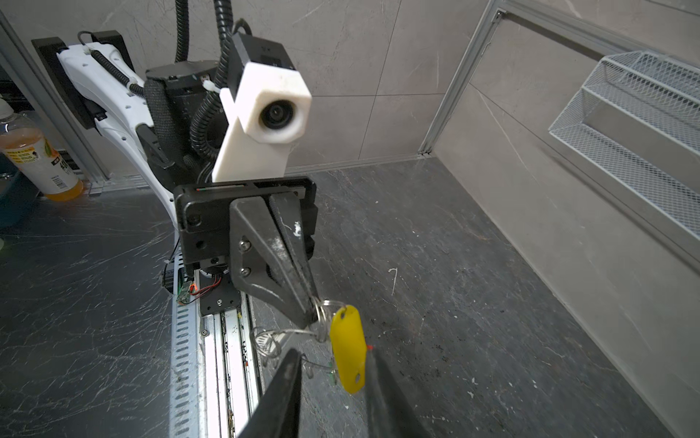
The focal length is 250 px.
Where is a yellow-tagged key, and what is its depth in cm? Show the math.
Location: (348, 344)
Edges: (333, 353), (366, 345)
Span in pixels = sqrt((366 - 333)^2 + (353 - 345)^2) = 34 px
Real span: about 1.8 cm
Distance = focal length * real span / span in pixels = 250 * 1.8 / 34 = 13.2 cm
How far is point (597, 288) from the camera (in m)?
0.558
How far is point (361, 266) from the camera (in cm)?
57.8
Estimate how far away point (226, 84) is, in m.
0.152
